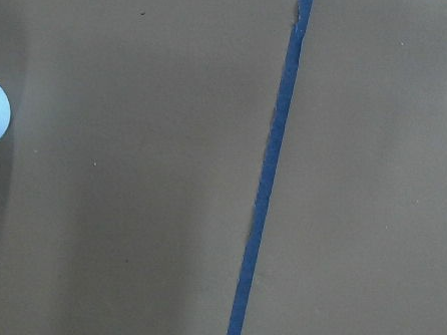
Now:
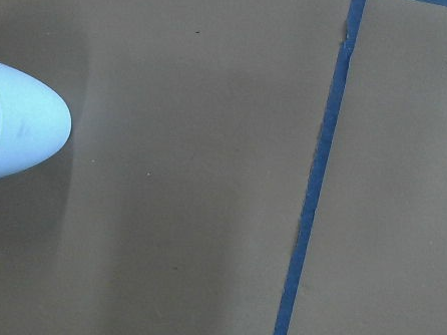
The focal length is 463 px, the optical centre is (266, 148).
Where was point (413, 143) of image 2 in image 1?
[367, 127]
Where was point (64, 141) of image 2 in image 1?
[3, 131]
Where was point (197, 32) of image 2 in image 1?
[143, 14]
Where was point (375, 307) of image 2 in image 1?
[331, 293]
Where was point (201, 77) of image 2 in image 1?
[148, 61]
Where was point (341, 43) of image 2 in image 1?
[292, 25]
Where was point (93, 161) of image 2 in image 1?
[36, 152]
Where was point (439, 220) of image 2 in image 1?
[394, 204]
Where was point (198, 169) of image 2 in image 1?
[147, 157]
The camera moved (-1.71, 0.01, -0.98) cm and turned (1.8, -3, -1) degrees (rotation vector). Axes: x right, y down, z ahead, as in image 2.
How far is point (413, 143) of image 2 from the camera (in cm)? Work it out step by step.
Match in image 1: (367, 127)
Lens distortion: small
Corrected for the turn = (367, 127) rotated by (-1.8, 3, 1) degrees = (393, 143)
Disparity in x = 393 − 413 = -20 px
Pixels from centre = 393 − 266 = 127 px
Depth = (focal length × move right − pixels from centre × move ahead) ÷ disparity = (463 × (-1.71) − 127 × (-0.98)) ÷ (-20) = (-791.73 − (-124.46)) ÷ (-20) = -667.27 ÷ (-20) = 33.4 cm
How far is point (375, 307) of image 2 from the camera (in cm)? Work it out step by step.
Match in image 1: (331, 293)
Lens distortion: small
Corrected for the turn = (331, 293) rotated by (-1.8, 3, 1) degrees = (354, 312)
Disparity in x = 354 − 375 = -21 px
Pixels from centre = 354 − 266 = 88 px
Depth = (focal length × move right − pixels from centre × move ahead) ÷ disparity = (463 × (-1.71) − 88 × (-0.98)) ÷ (-21) = (-791.73 − (-86.24)) ÷ (-21) = -705.49 ÷ (-21) = 33.6 cm
